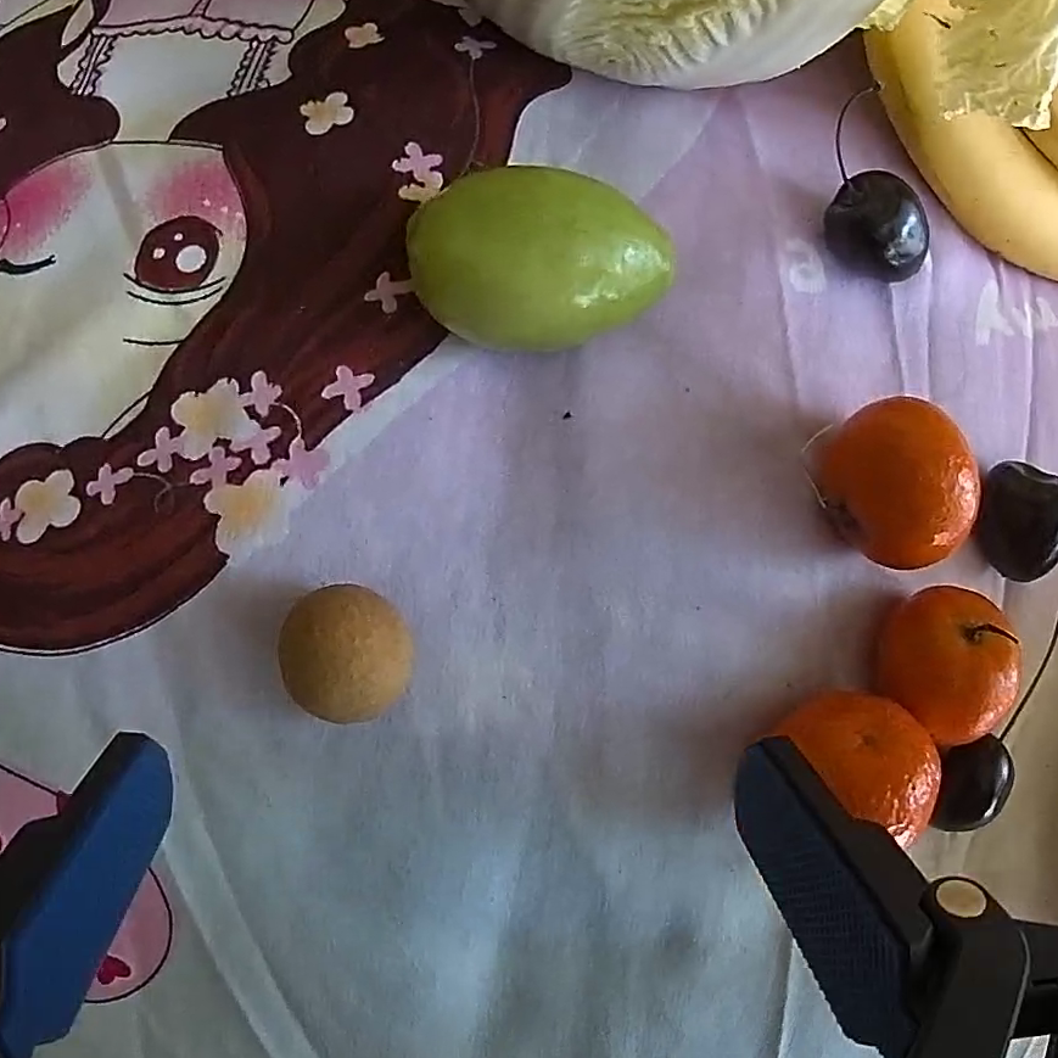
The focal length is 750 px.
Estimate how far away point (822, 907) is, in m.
0.079
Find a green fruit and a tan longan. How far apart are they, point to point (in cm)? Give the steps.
Green fruit: pixel (538, 257), depth ≈ 11.0 cm
Tan longan: pixel (346, 653), depth ≈ 11.0 cm
Offset across the image ≈ 6.7 cm
Depth offset = 11.0 − 11.0 = 0.0 cm
Distance = √(offset across the image² + depth offset²) = √(6.7² + 0.0²) = 6.7 cm
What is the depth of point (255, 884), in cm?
11.6
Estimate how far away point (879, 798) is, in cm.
10.3
